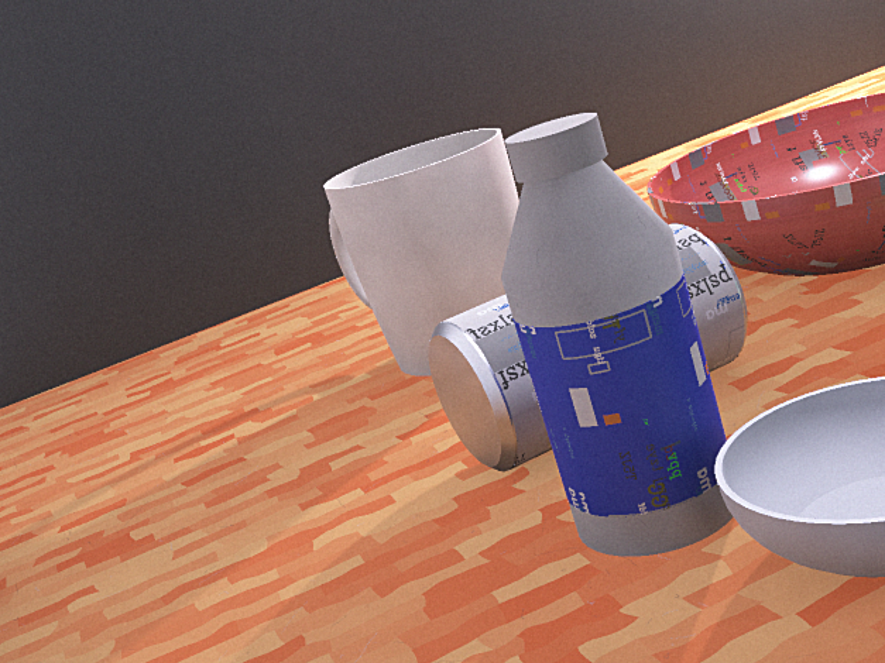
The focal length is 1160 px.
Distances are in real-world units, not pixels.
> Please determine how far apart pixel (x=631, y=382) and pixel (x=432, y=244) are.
~244 millimetres.
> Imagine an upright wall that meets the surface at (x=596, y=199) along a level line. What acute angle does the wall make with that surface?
~30°.
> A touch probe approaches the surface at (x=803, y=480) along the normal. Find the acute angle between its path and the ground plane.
~49°.
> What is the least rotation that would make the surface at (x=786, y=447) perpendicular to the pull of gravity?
~64°.
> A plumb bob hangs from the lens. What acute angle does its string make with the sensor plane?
~16°.
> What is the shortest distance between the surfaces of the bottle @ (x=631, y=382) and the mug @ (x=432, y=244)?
~184 millimetres.
